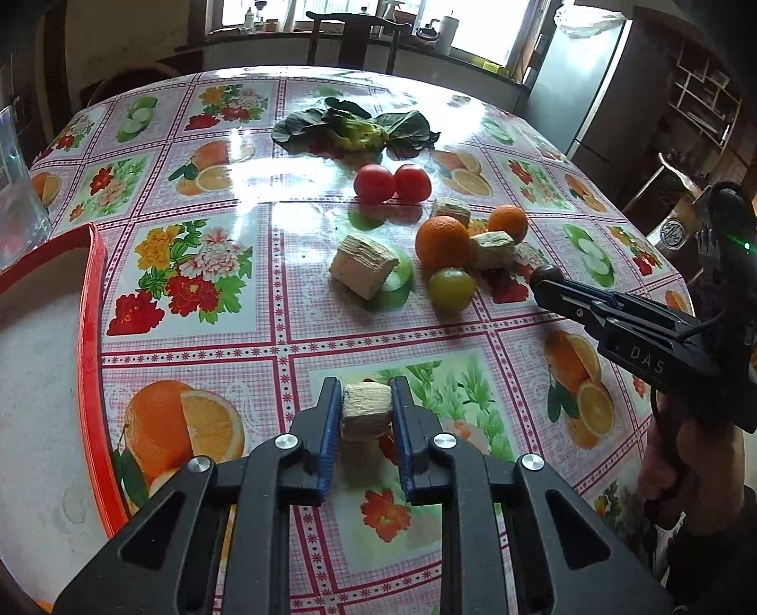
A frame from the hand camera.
Q: The fridge at (576, 116) is how far from the camera?
A: About 86.5 centimetres.
Q: How far off is the green fruit at (450, 287) from whoever took this picture?
A: Somewhere near 15.9 centimetres.
Q: Is the width of the green fruit at (450, 287) above 1.4 centimetres? Yes or no?
A: Yes.
